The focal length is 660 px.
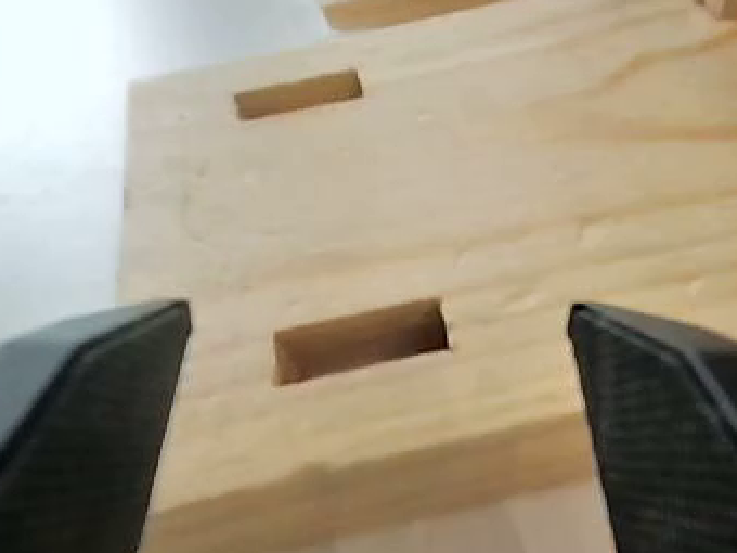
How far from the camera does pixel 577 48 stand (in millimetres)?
193

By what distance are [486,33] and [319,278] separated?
10.7 cm

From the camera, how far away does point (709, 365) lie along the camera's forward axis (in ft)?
0.224

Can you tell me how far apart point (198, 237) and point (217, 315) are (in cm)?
2.6

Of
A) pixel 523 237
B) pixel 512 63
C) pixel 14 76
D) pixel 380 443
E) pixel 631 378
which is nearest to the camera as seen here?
pixel 631 378

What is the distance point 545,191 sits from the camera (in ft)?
0.505

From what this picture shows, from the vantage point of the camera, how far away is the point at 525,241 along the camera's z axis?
0.472ft

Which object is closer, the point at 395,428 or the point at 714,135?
the point at 395,428

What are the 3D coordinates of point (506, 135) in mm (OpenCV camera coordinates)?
(35, -36, 169)

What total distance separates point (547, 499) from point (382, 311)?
48 mm

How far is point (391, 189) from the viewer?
0.522ft

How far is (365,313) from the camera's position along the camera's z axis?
0.443 feet

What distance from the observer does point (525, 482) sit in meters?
0.122

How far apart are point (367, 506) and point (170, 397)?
0.154 feet

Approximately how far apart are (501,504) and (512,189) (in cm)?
7.2

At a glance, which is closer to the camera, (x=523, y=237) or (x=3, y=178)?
(x=523, y=237)

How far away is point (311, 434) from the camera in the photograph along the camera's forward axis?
12.0 centimetres

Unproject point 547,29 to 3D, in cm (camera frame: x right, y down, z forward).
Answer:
(5.4, -7.4, 20.2)

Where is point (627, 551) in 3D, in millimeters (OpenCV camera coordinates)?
(32, 34, 82)

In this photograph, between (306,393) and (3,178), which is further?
(3,178)

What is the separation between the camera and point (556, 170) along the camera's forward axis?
0.520ft

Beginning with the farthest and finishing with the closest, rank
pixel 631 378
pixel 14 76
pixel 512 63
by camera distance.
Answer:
pixel 14 76 → pixel 512 63 → pixel 631 378

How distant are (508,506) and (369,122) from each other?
10.5 centimetres
